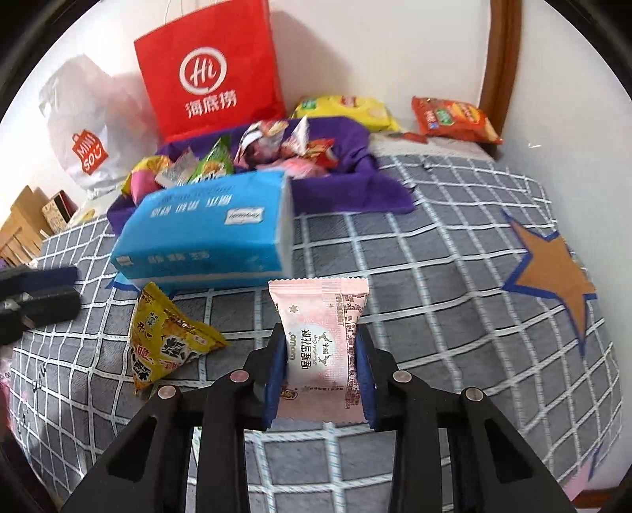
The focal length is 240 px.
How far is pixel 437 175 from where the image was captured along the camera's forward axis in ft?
0.898

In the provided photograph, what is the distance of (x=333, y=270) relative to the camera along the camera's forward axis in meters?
0.196

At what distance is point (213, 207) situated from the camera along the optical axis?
0.536ft

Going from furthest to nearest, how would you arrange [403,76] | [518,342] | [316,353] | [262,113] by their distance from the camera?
[403,76] > [262,113] > [518,342] > [316,353]

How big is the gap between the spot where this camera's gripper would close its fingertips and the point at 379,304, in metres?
0.063

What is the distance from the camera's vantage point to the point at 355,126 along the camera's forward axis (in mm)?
320

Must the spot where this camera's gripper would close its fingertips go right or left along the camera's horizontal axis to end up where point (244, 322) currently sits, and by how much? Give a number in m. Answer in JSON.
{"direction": "left", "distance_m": 0.057}

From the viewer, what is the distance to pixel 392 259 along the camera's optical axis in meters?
0.199

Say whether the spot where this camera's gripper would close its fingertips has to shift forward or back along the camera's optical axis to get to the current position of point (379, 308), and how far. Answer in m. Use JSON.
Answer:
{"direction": "forward", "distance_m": 0.044}

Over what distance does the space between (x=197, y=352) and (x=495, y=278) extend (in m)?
0.247

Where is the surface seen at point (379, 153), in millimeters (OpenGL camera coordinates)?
(83, 162, -310)

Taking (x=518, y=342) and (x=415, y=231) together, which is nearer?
(x=518, y=342)

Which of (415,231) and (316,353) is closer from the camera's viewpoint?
(316,353)

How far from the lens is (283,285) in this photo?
0.126 meters

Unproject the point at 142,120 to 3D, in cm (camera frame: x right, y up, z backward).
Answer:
(-34.0, 28.2, -30.5)

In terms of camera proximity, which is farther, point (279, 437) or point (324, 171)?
point (324, 171)

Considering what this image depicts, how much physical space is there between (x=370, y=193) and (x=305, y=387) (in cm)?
18.4

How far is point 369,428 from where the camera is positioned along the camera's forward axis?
0.118 metres

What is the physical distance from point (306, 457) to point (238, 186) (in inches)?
7.70

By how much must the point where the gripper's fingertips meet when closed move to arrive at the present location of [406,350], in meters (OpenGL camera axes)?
(0.057, -0.020, -0.023)

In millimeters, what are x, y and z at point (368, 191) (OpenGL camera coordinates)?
(46, 73, -222)

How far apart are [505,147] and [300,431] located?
63.9 cm

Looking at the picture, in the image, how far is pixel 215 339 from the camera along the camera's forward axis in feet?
0.500

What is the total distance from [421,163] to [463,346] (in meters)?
0.243

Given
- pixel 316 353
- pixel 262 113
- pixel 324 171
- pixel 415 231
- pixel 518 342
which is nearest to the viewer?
pixel 316 353

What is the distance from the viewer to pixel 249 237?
148mm
